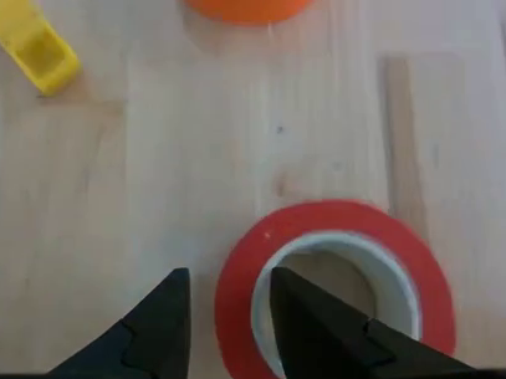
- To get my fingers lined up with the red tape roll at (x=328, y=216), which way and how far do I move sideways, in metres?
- right: 0.024 metres
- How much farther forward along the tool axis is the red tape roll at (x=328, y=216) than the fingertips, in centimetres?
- 0.6 centimetres
